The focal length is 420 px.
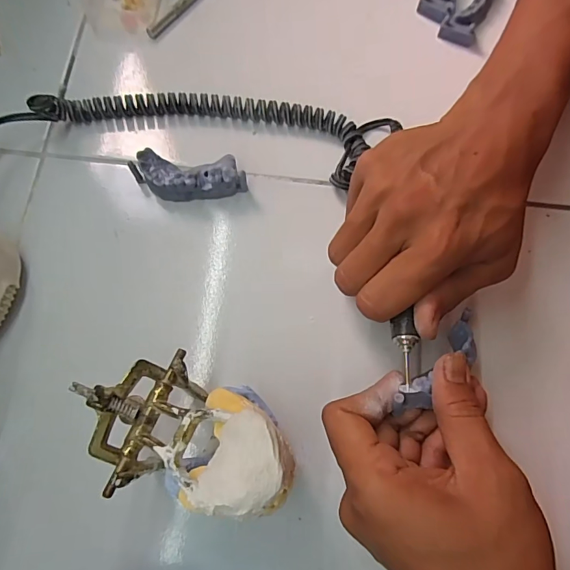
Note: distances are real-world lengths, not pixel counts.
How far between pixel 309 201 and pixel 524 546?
9.40 inches

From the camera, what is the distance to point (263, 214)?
31.4 cm

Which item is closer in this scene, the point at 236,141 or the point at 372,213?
the point at 372,213

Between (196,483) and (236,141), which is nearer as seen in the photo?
(196,483)

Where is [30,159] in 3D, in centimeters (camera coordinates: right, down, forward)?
(-19.0, -9.2, 32.4)

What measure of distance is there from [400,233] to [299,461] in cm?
14.9

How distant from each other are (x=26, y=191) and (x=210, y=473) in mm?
250

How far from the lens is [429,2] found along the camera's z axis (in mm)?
366

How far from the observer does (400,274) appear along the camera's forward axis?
0.761 feet

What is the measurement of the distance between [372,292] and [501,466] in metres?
0.107

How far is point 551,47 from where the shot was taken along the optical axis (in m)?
0.269

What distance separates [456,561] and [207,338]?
20.2 centimetres

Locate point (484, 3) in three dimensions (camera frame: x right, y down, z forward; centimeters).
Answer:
(16.6, -23.3, 36.9)

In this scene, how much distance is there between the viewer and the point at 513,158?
24.1cm

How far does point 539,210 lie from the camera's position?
1.031 ft

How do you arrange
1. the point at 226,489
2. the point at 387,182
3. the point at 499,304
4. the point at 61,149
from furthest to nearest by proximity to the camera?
the point at 61,149 > the point at 499,304 > the point at 387,182 > the point at 226,489

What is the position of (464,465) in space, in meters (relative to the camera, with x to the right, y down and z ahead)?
(0.087, 0.087, 0.198)

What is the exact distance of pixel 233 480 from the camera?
7.16 inches

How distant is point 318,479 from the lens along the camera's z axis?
0.251m

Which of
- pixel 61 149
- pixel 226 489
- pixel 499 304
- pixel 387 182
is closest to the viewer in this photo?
pixel 226 489

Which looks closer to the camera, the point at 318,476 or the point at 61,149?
the point at 318,476

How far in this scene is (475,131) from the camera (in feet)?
0.821

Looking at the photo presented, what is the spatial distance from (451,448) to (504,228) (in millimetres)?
121
